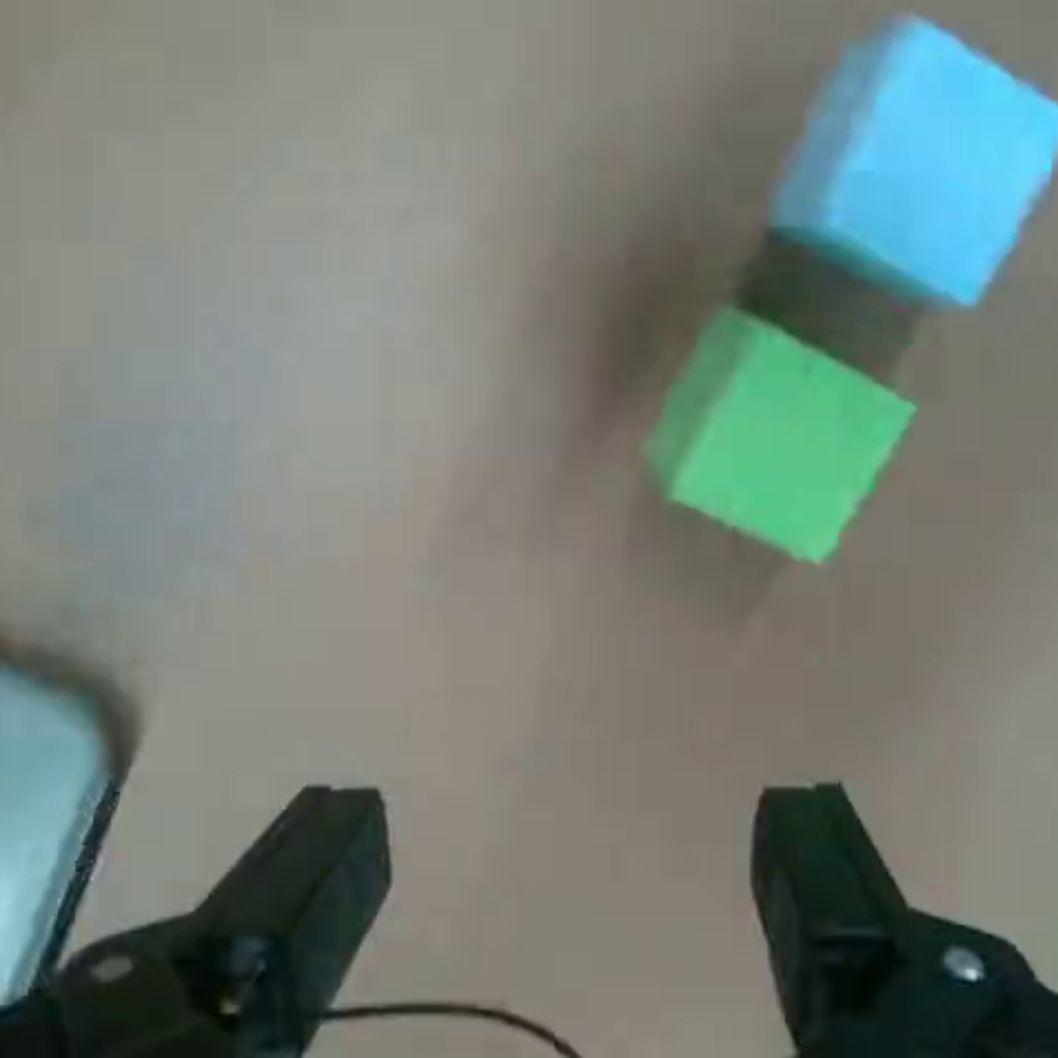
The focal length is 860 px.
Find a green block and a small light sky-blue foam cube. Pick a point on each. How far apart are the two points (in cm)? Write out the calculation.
Green block: at (775, 438), depth ≈ 27.8 cm
Small light sky-blue foam cube: at (928, 149), depth ≈ 25.2 cm
Offset in the image plane ≈ 9.3 cm
Depth offset = 27.8 - 25.2 = 2.6 cm
Total distance = sqrt(offset in the image plane^2 + depth offset^2) = sqrt(9.3^2 + 2.6^2) = 9.7 cm
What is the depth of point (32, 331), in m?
0.291
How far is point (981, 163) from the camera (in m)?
0.256
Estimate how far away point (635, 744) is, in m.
0.376
